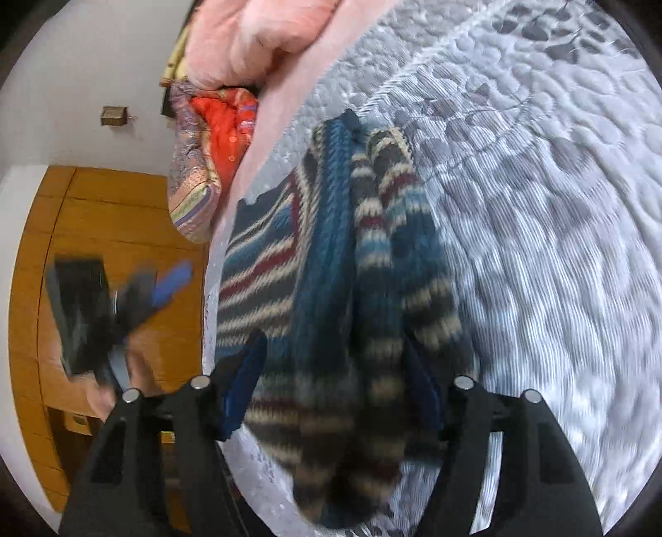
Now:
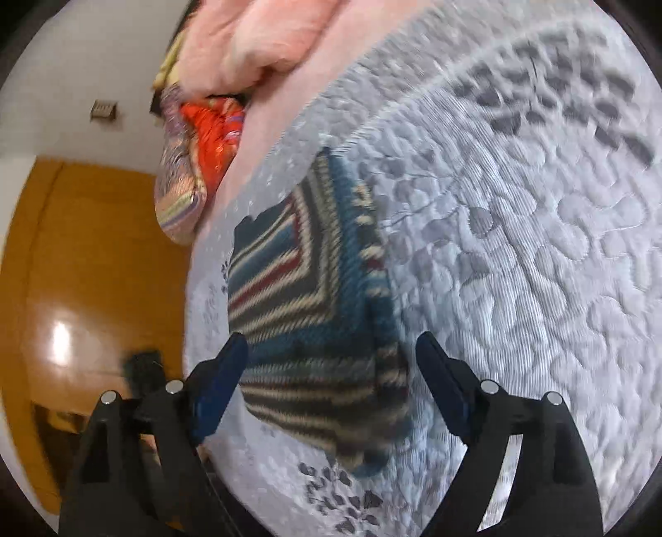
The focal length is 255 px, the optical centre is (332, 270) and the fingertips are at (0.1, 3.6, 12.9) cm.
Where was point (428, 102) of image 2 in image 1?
[468, 40]
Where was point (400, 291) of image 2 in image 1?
[472, 254]
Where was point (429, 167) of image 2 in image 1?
[486, 101]
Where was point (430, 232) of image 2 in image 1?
[505, 172]
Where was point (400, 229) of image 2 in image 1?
[462, 173]
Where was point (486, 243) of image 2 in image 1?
[580, 179]
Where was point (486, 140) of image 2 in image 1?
[547, 69]
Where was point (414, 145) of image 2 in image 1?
[461, 83]
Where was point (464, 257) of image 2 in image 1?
[556, 201]
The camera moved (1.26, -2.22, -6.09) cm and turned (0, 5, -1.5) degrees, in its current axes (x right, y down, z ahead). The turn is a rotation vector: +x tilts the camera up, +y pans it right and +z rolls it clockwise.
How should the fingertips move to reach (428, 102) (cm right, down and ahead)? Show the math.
Same point in image 1: (468, 40)
Lens distortion: too large to triangulate
Depth ≈ 17.9 cm
Right of the camera ≈ 8.5 cm
Down from the camera ≈ -15.1 cm
Offset = (right, down, depth) - fingertips = (8.5, -15.1, 17.9) - (0.1, 3.6, 12.9) = (8.4, -18.7, 5.0) cm
Would the fingertips close on that exact spot? no
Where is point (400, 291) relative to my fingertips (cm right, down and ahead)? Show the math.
Same point in image 1: (472, 254)
Lens distortion: too large to triangulate
Depth ≈ 18.8 cm
Right of the camera = (x - centre x) × depth / focal length = (400 - 332) × 18.8 / 255 = 5.0 cm
Down from the camera = (y - centre y) × depth / focal length = (291 - 270) × 18.8 / 255 = 1.5 cm
Offset = (right, down, depth) - fingertips = (5.0, 1.5, 18.8) - (0.1, 3.6, 12.9) = (4.9, -2.1, 5.9) cm
Would the fingertips close on that exact spot? no
